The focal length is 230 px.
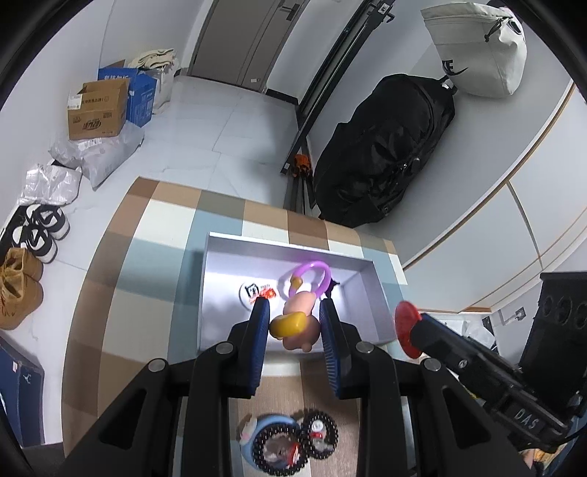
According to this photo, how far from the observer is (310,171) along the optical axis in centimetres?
112.1

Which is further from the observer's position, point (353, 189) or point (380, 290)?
point (353, 189)

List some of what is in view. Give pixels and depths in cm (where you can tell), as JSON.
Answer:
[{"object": "shallow grey box", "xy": [370, 293], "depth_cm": 24.0}, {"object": "purple bracelet", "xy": [311, 273]}, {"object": "black bag", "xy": [385, 146], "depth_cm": 40.4}, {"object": "table", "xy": [154, 228], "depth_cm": 22.0}]

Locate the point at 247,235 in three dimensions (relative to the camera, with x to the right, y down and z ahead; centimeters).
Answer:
(-5.6, -1.8, 27.5)

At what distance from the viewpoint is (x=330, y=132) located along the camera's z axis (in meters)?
1.032

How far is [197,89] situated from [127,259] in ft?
6.487

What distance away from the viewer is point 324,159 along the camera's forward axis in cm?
60.7

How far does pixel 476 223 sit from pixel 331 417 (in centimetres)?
46.9

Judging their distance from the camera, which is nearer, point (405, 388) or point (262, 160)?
point (405, 388)

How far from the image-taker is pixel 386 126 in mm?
394

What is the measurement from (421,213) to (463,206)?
4.49 inches

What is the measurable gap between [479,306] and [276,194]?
4.352 feet

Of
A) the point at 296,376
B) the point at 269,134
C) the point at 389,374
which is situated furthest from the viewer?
the point at 269,134

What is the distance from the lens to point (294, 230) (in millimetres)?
314

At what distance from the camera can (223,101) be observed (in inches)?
57.43

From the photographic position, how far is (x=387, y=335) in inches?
8.02

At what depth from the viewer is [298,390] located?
0.618ft

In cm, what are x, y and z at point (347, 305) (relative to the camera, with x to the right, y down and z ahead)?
(6.8, 6.8, 27.0)
